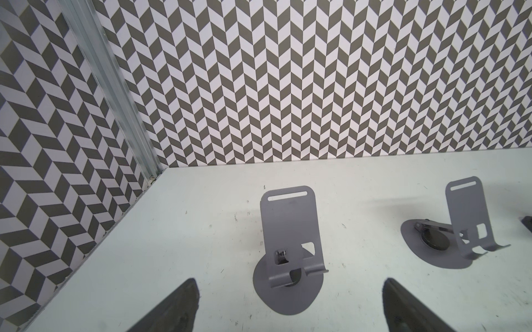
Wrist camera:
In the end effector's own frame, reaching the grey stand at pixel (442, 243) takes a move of 22.2 centimeters right, 10.5 centimeters down and 13.0 centimeters forward.
